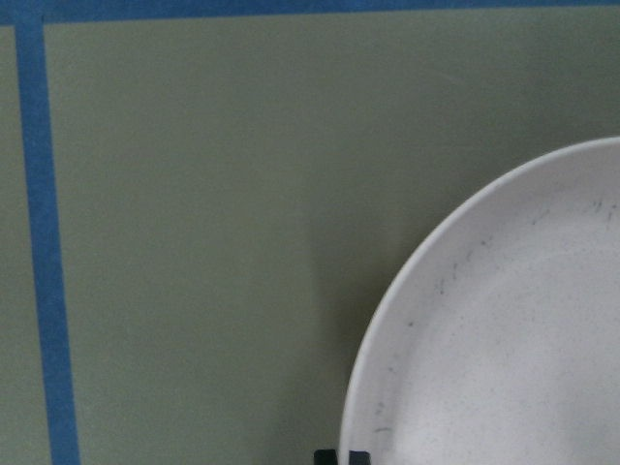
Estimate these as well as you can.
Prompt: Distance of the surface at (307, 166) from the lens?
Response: 17.0 cm

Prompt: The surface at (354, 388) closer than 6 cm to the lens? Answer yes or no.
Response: no

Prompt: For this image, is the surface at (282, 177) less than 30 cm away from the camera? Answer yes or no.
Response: yes

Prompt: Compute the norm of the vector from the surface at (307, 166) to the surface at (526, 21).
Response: 10.4 cm

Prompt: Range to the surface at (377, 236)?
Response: 17.3 cm

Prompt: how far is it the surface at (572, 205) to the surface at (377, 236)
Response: 7.0 cm

